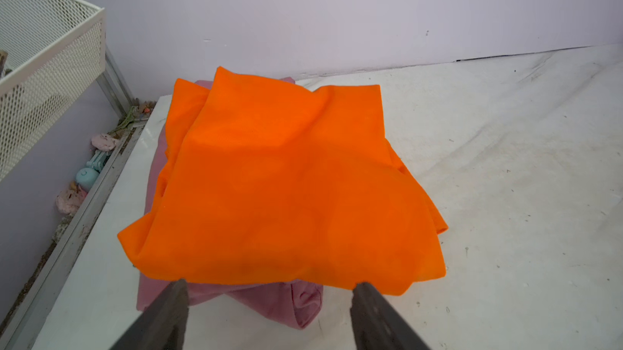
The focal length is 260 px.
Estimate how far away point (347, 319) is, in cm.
21.0
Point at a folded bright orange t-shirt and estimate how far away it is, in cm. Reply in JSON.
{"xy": [281, 183], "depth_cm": 20.1}
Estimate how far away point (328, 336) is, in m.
0.204
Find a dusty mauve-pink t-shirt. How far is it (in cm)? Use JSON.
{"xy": [269, 302], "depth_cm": 21.4}
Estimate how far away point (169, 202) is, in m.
0.174
